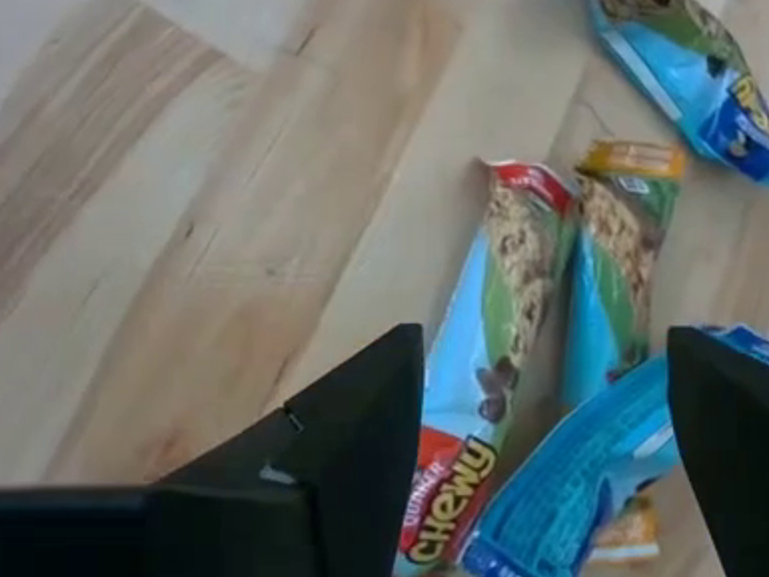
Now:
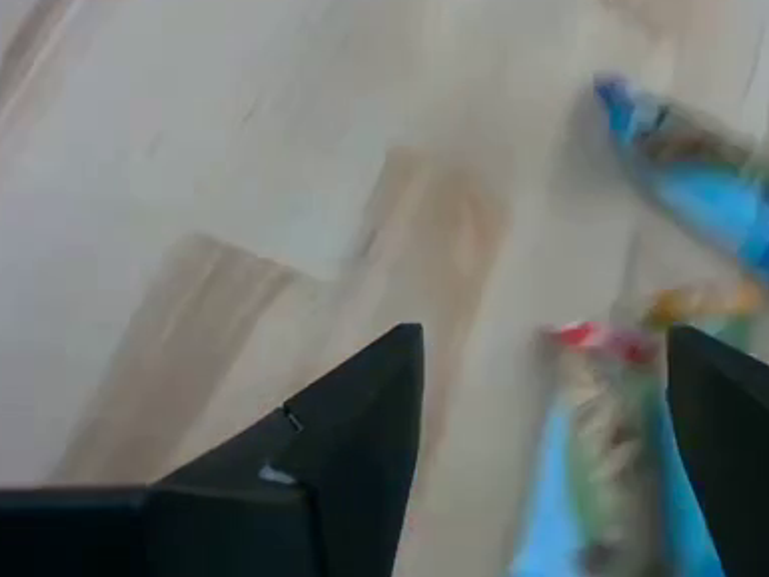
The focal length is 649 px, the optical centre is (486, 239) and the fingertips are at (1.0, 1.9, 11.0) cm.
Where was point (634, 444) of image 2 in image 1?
[546, 282]
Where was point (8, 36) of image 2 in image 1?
out of view
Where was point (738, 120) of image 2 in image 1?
out of view
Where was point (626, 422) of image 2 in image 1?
[542, 261]
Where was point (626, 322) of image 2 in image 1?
[561, 166]
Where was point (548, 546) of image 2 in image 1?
[461, 361]
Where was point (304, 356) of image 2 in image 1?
[224, 145]
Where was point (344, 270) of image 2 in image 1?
[277, 62]
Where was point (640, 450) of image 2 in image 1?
[551, 289]
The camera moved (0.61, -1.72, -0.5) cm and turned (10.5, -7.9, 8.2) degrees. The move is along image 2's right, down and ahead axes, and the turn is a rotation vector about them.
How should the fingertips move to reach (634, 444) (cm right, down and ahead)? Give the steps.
In image 1: (546, 282)
Lens distortion: small
With the camera's turn undone = (546, 282) rotated by (-10.5, 7.9, -8.2) degrees = (656, 390)
Parallax in y = 390 − 444 = -54 px
Pixels from centre = 390 − 239 = 151 px
Depth = (focal length × move down − pixels from centre × move ahead) / parallax = (649 × (-1.72) − 151 × (-0.5)) / (-54) = (-1116.28 − (-75.5)) / (-54) = -1040.78 / (-54) = 19.3 cm
Right of the camera = (x − centre x) × depth / focal length = (634 − 486) × 19.3 / 649 = 4.4 cm
Down from the camera = (y − centre y) × depth / focal length = (444 − 239) × 19.3 / 649 = 6.1 cm
Offset = (right, down, depth) − fingertips = (4.4, 6.1, 19.3) − (1.0, 1.9, 11.0) = (3.4, 4.2, 8.3) cm
Between the fingers? no
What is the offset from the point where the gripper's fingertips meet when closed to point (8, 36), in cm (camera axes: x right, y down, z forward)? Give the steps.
In image 1: out of view, so can't triangulate
Estimated depth ≈ 17.1 cm
Right of the camera ≈ -12.8 cm
Down from the camera ≈ -5.4 cm
Offset = (right, down, depth) − fingertips = (-12.8, -5.4, 17.1) − (1.0, 1.9, 11.0) = (-13.8, -7.3, 6.1) cm
Between the fingers? no
